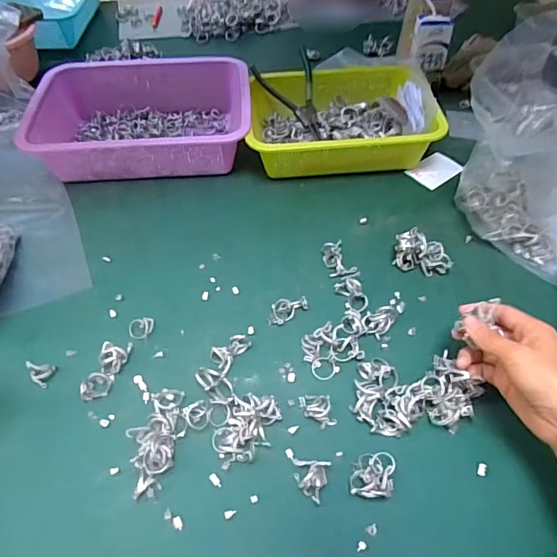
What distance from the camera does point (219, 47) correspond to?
95.4 centimetres

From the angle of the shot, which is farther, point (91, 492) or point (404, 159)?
point (404, 159)

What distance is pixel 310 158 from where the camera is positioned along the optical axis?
0.669 metres

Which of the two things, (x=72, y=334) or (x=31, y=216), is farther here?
(x=31, y=216)

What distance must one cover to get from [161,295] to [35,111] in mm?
334

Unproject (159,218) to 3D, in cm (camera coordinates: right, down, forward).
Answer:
(-15.6, -7.9, 62.4)

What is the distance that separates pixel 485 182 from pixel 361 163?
0.166 metres

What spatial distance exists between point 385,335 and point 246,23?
763 millimetres

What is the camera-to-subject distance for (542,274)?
1.816 ft

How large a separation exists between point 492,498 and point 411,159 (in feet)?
1.439

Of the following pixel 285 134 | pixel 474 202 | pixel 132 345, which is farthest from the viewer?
pixel 285 134

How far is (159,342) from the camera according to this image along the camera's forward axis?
1.639 ft

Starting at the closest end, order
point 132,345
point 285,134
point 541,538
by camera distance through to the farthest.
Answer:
1. point 541,538
2. point 132,345
3. point 285,134

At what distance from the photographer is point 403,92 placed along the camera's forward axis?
0.706 meters

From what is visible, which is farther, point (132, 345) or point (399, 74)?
point (399, 74)

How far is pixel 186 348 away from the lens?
1.627ft

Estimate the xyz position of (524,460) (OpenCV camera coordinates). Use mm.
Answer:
(208, 155, 405)

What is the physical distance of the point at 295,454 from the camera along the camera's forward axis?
1.367ft

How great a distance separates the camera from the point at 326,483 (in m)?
0.398

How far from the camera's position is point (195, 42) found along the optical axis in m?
0.951

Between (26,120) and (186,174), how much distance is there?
0.215 metres

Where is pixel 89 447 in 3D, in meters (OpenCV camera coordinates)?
(-0.169, 0.151, 0.426)

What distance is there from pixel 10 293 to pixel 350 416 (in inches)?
15.93
